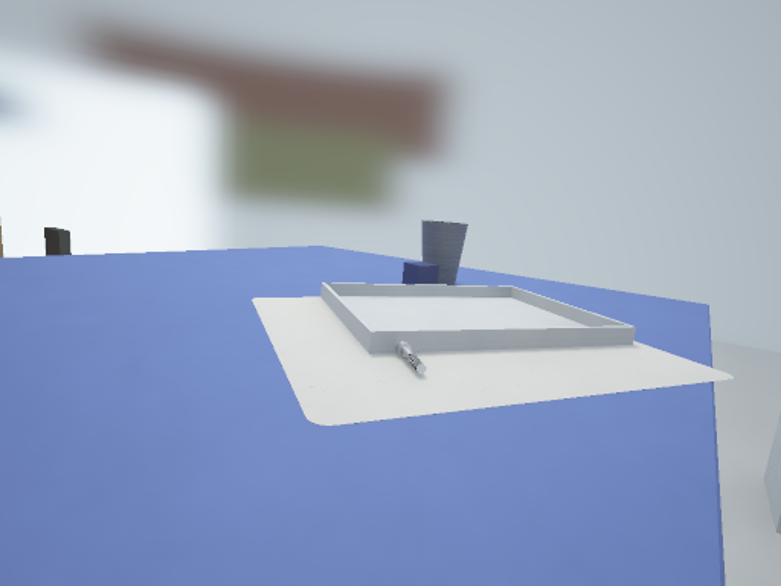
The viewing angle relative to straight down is 79°.
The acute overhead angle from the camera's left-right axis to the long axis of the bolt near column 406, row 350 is 74°.
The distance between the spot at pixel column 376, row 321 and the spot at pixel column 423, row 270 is 0.231 m.
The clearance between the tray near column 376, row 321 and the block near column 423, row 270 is 0.050 m.
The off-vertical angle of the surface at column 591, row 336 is 1°.
